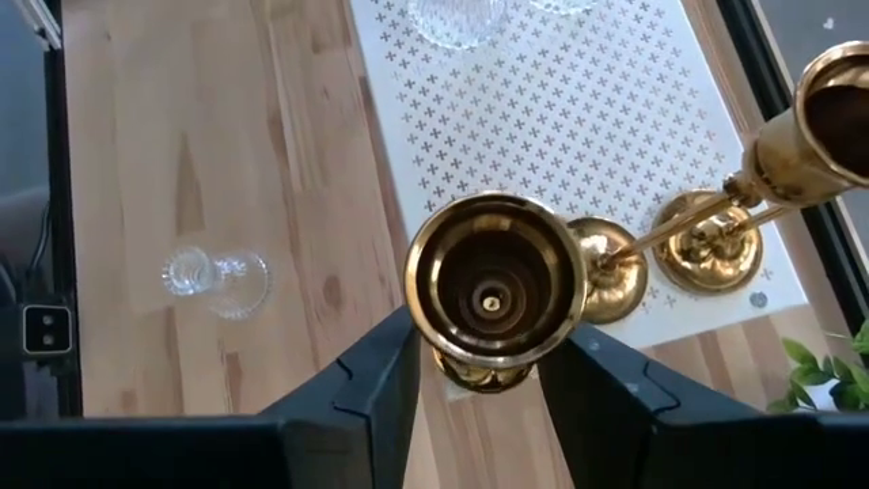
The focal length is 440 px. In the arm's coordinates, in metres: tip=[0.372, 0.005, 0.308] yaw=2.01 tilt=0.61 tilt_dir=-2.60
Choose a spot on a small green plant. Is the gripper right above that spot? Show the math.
Small green plant: at (812, 374)
Where the gripper would land: (475, 347)
Error right in the picture ≈ 0.257 m
Error up in the picture ≈ -0.021 m
Picture right, in the arm's axes = (cos(yaw), sin(yaw)) = (cos(2.01), sin(2.01)) = (-0.425, 0.905)
Picture up, in the arm's axes = (-sin(yaw), cos(yaw)) = (-0.905, -0.425)
Move = error right × picture right + error up × picture up = 0.257 × (-0.425, 0.905) + (-0.021) × (-0.905, -0.425) = (-0.090, 0.242) m
Target = tip + move = (0.372, 0.005) + (-0.090, 0.242) = (0.282, 0.247) m
Distance to move = √((-0.090)² + 0.242²) = 0.258 m
Lined up (within 0.02 m)? 0.258 ≥ 0.02, so no
